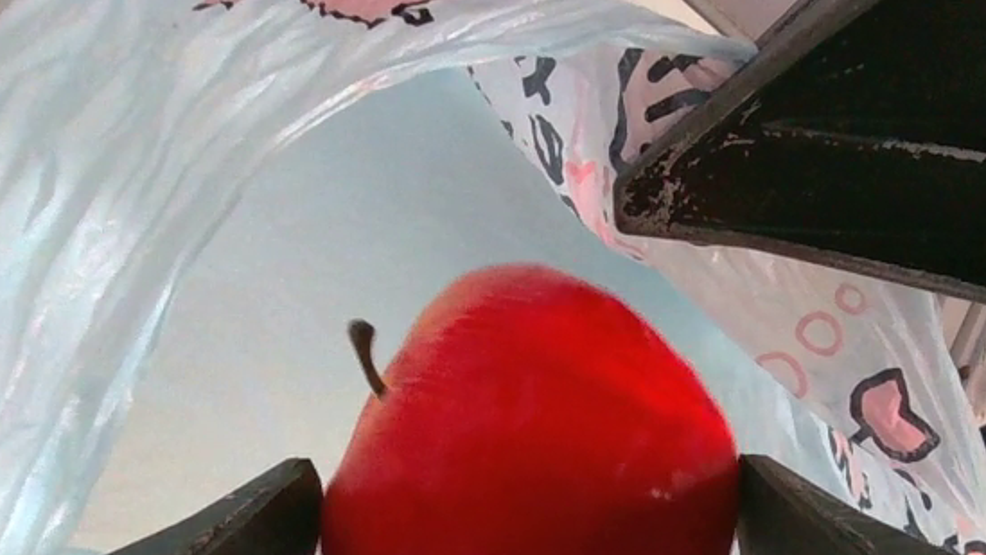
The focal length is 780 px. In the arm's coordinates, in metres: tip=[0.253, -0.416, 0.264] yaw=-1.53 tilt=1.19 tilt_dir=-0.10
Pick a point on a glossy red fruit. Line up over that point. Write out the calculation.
Glossy red fruit: pixel (532, 476)
Where the gripper would land: (527, 477)
Offset right in the picture: about -0.010 m
Offset up in the picture: about -0.006 m
Picture right, in the arm's axes = (cos(yaw), sin(yaw)) = (cos(-1.53), sin(-1.53)) = (0.041, -0.999)
Picture up, in the arm's axes = (-sin(yaw), cos(yaw)) = (0.999, 0.041)
Move = offset right * picture right + offset up * picture up = -0.010 * (0.041, -0.999) + (-0.006) * (0.999, 0.041) = (-0.006, 0.010) m
Goal = tip + move = (0.253, -0.416) + (-0.006, 0.010) = (0.247, -0.406) m
Length of the move = sqrt((-0.006)^2 + 0.010^2) = 0.012 m
Lined up before the move (within 0.02 m)? 0.012 < 0.02, so yes
